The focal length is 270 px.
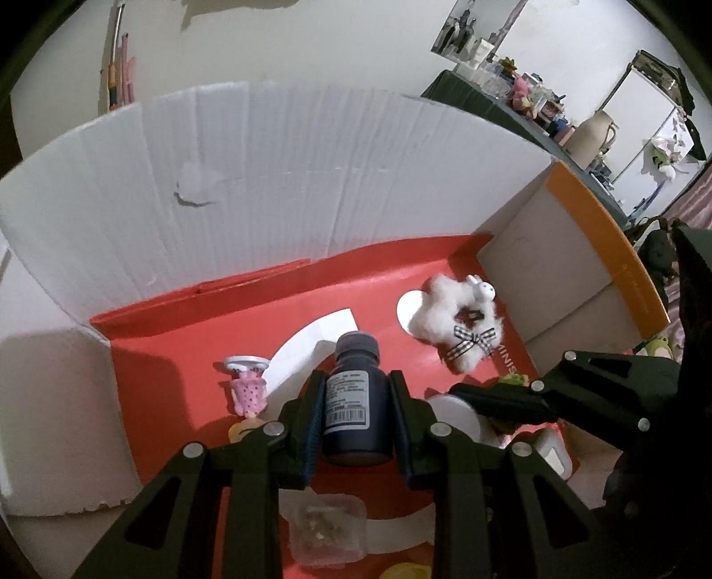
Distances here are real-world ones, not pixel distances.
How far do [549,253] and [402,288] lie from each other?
108 millimetres

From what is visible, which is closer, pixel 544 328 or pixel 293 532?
pixel 293 532

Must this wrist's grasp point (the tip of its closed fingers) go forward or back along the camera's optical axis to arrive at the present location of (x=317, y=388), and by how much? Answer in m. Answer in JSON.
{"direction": "back", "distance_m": 0.034}

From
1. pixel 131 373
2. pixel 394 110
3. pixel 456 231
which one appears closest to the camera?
pixel 394 110

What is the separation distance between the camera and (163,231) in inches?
2.97

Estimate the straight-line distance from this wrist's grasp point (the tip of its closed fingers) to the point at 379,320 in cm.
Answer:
3.9

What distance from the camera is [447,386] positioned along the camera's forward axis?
0.486 ft

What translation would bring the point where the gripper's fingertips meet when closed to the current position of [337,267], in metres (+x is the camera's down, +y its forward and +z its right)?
(-0.057, 0.011, -0.010)

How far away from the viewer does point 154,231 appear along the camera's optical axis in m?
0.07

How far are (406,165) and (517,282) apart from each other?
0.432 ft

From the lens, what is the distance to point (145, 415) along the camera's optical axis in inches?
3.68

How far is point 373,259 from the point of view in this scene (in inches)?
5.93

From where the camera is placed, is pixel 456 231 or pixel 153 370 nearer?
pixel 153 370

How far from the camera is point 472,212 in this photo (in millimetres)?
150

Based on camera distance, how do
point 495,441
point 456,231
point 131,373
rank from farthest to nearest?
1. point 456,231
2. point 495,441
3. point 131,373

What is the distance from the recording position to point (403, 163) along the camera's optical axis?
0.329 ft

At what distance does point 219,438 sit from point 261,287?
0.07 m

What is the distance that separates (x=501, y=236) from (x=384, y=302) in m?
0.11

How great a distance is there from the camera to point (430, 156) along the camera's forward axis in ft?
0.33

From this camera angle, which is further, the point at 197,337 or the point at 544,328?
the point at 544,328

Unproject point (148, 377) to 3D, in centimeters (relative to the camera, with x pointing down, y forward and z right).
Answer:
(3.3, 10.2, -10.1)

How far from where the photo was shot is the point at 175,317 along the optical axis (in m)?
0.11

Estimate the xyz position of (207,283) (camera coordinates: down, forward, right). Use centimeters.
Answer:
(-1.1, 10.7, -6.6)

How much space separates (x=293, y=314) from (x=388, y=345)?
0.06 m

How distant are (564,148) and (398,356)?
126.4cm

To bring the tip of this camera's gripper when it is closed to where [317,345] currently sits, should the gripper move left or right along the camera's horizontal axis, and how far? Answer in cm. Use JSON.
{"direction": "left", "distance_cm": 2.0}

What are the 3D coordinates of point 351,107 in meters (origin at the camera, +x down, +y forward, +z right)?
(-0.065, 0.071, -0.002)
